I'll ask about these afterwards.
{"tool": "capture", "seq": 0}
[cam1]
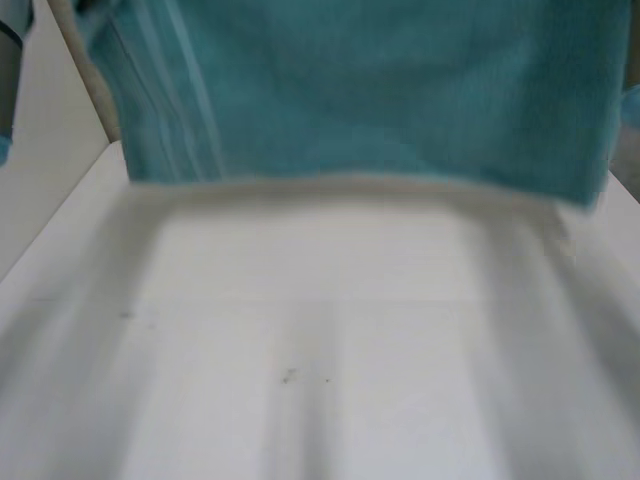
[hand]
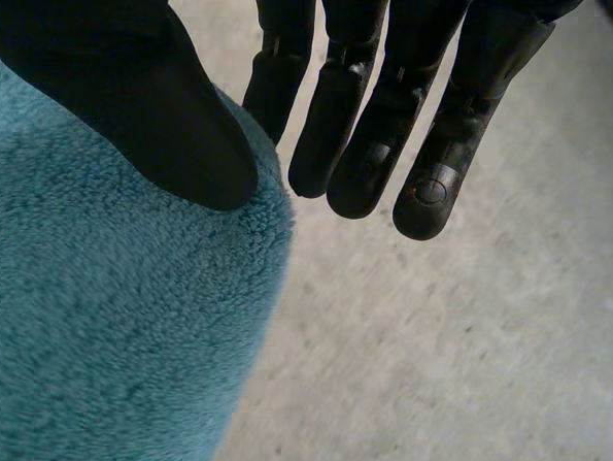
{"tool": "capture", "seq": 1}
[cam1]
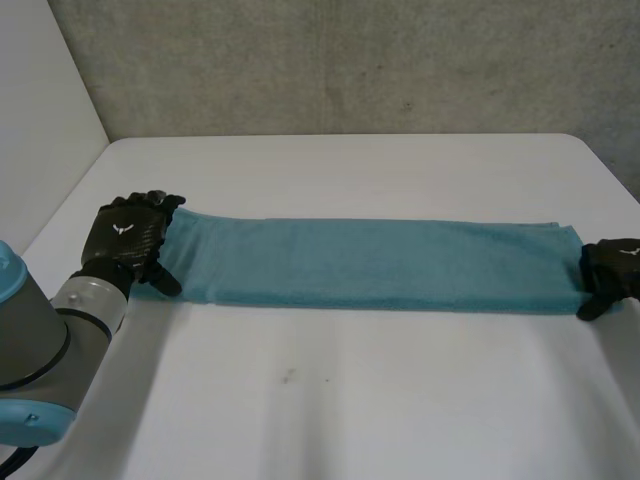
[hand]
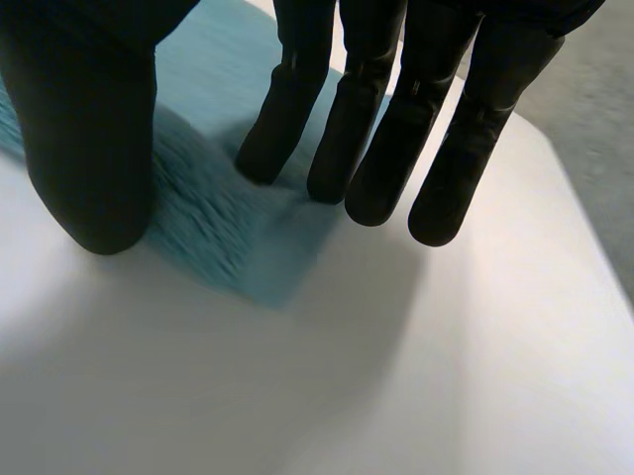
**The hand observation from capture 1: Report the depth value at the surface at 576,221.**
12.8 inches

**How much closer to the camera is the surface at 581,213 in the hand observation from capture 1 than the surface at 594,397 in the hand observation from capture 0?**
13.1 inches

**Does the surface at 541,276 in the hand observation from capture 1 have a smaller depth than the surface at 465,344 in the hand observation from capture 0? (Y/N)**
Y

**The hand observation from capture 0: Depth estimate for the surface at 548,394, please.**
25.9 inches

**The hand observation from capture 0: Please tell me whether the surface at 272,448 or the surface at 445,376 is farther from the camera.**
the surface at 445,376

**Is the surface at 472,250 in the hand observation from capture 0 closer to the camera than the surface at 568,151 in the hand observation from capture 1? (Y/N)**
N

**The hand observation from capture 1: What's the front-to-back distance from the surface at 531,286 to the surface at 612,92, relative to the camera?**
12.3 inches

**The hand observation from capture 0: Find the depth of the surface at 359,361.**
22.9 inches

